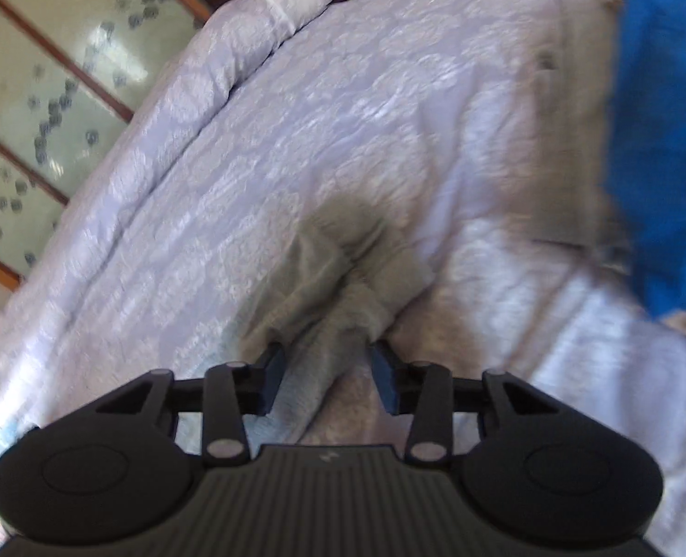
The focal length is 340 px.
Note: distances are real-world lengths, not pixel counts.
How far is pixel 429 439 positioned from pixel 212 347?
0.689 feet

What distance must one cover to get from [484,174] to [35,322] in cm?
97.1

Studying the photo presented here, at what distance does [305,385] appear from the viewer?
0.481ft

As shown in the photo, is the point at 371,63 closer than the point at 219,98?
Yes

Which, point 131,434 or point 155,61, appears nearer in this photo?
point 131,434

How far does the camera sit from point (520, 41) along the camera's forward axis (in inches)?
8.00

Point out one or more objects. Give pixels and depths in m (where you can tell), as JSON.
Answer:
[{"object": "bunched grey garment", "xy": [348, 268], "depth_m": 0.155}, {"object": "bright blue fabric", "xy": [657, 134]}]

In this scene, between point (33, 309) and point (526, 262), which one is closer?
point (526, 262)

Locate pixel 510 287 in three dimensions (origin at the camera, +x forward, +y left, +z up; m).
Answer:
(0.138, -0.073, -0.004)

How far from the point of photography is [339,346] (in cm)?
14.5

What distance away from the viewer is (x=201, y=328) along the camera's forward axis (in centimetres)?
26.5

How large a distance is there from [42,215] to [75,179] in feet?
1.08

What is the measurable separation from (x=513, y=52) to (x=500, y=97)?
0.07 m

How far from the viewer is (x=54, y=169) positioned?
55.63 inches

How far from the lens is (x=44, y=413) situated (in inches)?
19.18

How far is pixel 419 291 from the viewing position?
148 mm

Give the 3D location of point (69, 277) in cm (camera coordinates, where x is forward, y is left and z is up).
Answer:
(57.8, 59.0, -0.3)

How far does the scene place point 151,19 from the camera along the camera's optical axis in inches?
49.43
